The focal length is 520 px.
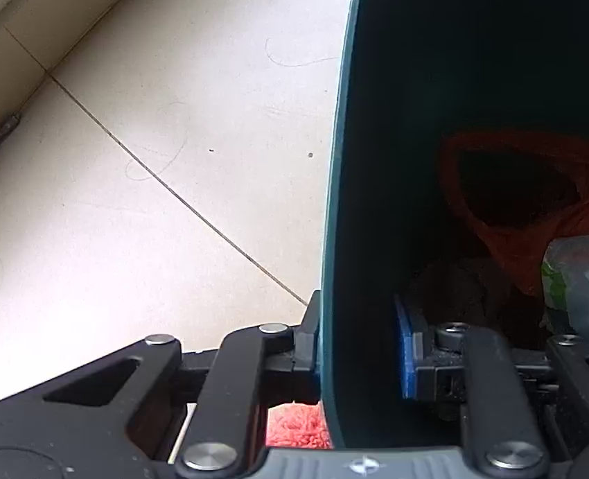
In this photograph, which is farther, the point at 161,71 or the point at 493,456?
the point at 161,71

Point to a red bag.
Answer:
(542, 202)

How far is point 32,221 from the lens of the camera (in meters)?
0.492

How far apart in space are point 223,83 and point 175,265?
7.05 inches

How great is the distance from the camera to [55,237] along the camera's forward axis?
48.0 cm

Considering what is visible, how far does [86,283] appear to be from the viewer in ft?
1.506

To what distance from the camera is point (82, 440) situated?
69 millimetres

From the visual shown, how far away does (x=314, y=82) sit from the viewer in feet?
1.510

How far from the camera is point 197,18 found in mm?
515

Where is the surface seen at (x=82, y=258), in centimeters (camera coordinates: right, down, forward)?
(-20.3, 2.2, 46.7)

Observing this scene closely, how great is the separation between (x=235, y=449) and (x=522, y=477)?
4.0cm

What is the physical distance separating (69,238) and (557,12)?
1.481 ft

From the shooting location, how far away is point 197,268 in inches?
17.24

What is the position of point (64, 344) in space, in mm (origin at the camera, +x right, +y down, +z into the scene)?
(-218, 101, 449)

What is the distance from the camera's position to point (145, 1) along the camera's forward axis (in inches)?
21.26

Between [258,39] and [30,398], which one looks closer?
[30,398]

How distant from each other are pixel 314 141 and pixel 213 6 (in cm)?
20.6
